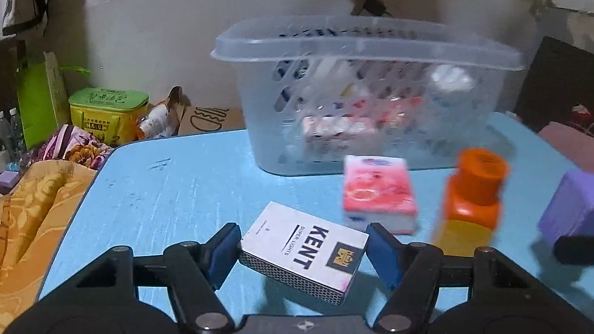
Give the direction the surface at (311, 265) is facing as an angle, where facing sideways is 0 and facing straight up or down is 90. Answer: 81°
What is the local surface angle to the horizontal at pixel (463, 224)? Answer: 73°
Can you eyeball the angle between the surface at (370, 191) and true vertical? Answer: 87°
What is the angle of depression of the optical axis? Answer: 34°
